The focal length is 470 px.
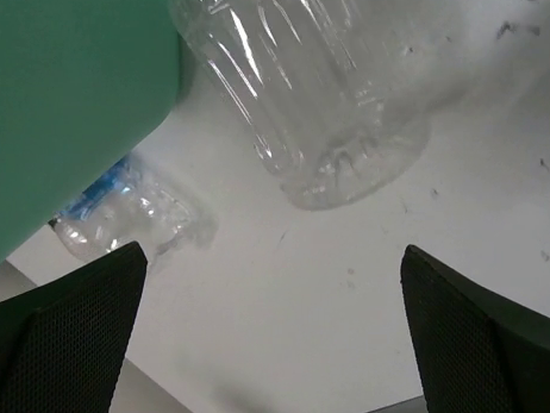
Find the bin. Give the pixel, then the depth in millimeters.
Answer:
(36,67), 173 millimeters

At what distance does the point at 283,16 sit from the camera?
200 mm

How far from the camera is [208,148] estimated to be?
301mm

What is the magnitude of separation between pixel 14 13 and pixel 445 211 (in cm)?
19.3

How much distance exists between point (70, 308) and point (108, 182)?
291 mm

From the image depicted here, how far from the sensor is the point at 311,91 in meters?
0.220

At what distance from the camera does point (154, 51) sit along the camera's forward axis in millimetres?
226

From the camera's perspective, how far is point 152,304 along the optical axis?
59.9 cm

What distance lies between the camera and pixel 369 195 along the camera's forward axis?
0.243m

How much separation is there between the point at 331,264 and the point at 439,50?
169 mm

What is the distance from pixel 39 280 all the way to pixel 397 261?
861mm

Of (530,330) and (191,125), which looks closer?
(530,330)

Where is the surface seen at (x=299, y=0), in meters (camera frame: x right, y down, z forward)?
(0.010, -0.085, 0.191)

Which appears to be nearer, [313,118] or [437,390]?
[437,390]

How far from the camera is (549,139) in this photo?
0.168 m

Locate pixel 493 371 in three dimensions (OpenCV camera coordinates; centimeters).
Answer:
(3.7, 2.8, 7.8)

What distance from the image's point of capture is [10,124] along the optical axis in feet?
0.570

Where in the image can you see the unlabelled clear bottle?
[292, 62]
